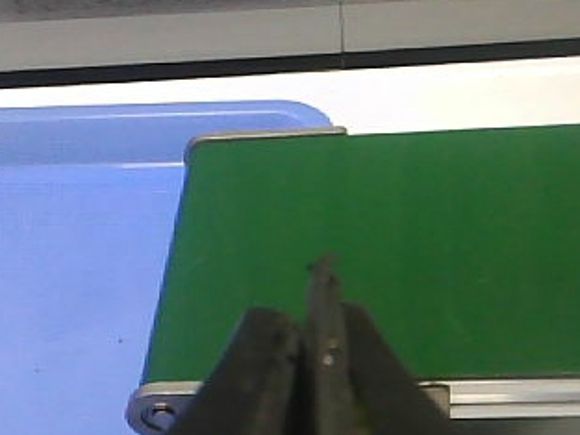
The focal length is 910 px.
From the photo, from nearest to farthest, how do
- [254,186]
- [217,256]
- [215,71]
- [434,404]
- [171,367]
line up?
[434,404], [171,367], [217,256], [254,186], [215,71]

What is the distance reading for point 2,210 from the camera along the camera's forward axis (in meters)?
0.525

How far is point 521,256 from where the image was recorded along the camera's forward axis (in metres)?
0.368

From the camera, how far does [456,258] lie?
14.62 inches

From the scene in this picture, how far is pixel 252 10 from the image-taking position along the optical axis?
593 mm

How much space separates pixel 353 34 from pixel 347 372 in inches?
20.80

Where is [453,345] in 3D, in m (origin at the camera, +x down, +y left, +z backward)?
(0.047, -0.060, -0.337)

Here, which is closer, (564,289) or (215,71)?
(564,289)

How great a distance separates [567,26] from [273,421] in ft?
1.817

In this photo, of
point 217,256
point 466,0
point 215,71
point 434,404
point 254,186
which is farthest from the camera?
point 215,71

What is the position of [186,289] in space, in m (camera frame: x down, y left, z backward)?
(0.029, 0.042, -0.371)

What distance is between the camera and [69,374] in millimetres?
428

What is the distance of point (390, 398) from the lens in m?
0.091

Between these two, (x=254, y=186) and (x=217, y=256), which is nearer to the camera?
(x=217, y=256)

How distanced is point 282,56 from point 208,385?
0.538 m

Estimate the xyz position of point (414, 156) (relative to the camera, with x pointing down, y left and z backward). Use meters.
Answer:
(-0.029, -0.059, -0.426)

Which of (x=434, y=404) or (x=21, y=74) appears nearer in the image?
(x=434, y=404)

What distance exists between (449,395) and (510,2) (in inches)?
13.19

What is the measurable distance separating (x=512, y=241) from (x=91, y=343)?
0.204 metres

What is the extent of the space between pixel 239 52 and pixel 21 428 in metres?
0.305

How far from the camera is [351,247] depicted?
38.3cm

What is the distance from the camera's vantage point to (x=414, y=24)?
597 mm

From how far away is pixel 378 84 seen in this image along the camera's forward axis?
60.0cm
